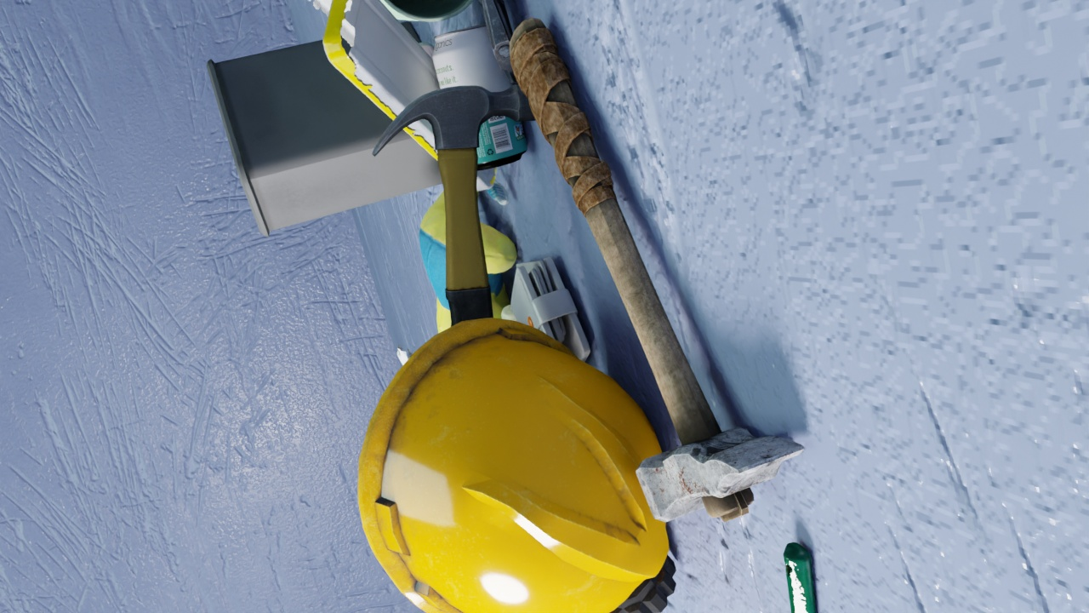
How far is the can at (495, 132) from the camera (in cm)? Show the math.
Edge pixels: (450, 32), (512, 161)
Actual size across the view ≈ 11.0 cm
Size in the image = √((512 − 450)² + (161 − 32)²) = 143 px
Focal length ≈ 780 px
Distance from the camera = focal length × actual size ÷ size in the image = 780 × 11.0 ÷ 143 = 60.0 cm
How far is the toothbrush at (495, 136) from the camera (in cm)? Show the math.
Edge pixels: (441, 34), (506, 202)
Actual size across the view ≈ 17.1 cm
Size in the image = √((506 − 441)² + (202 − 34)²) = 180 px
Distance from the camera = focal length × actual size ÷ size in the image = 780 × 17.1 ÷ 180 = 74.1 cm
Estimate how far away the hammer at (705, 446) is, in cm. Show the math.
Edge pixels: (508, 44), (769, 479)
Actual size across the view ≈ 29.1 cm
Size in the image = √((769 − 508)² + (479 − 44)²) = 507 px
Distance from the camera = focal length × actual size ÷ size in the image = 780 × 29.1 ÷ 507 = 44.8 cm
